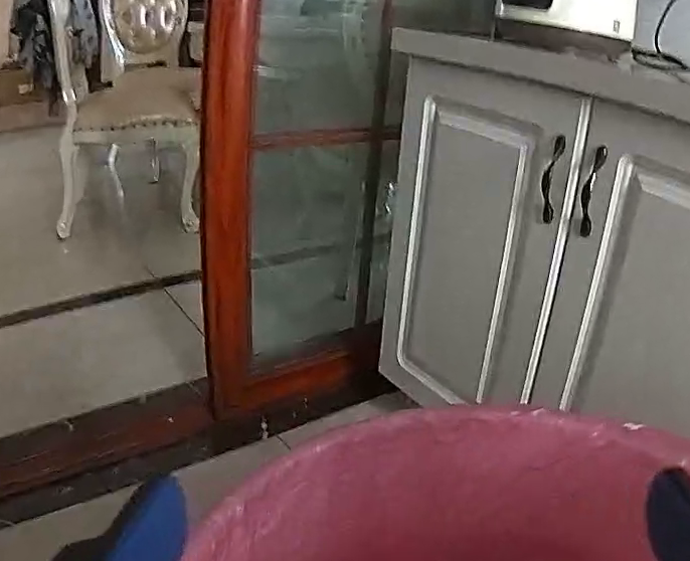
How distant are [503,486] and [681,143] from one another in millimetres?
571

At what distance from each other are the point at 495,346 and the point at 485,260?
14.3 cm

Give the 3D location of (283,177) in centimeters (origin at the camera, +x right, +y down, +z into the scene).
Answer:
(-12.3, -20.2, 120.5)

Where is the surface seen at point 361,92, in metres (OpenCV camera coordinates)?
(0.029, -0.385, 1.239)

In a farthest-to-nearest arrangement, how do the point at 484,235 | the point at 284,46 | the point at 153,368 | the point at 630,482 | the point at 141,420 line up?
the point at 153,368, the point at 141,420, the point at 284,46, the point at 484,235, the point at 630,482

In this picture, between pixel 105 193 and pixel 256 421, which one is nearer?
pixel 256 421

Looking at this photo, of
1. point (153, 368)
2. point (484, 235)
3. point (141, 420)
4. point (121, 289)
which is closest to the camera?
point (484, 235)

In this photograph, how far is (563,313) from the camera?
863mm

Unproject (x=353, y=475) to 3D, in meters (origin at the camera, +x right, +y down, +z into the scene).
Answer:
(0.003, 0.079, 0.244)

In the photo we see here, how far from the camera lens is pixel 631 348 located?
0.775 meters

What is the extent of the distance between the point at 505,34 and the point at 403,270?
48.8cm

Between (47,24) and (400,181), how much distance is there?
1.575m

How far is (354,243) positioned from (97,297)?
0.890 metres

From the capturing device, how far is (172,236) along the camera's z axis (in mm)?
2247

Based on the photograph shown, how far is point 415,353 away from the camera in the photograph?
3.885 ft

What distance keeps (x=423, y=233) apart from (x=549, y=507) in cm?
85.0

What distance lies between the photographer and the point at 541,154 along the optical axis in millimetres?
836

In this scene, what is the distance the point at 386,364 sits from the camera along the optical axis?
1.272 meters

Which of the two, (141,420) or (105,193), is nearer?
(141,420)

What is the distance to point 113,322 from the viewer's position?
5.476 feet

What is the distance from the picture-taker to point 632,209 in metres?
0.734

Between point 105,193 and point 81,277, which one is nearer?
point 81,277

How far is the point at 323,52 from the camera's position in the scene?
1145mm
